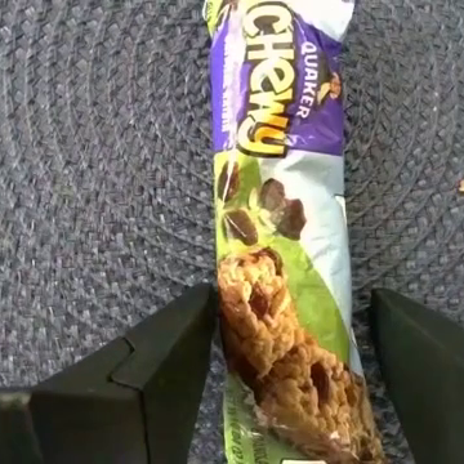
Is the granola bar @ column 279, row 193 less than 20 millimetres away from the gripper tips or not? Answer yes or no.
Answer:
no
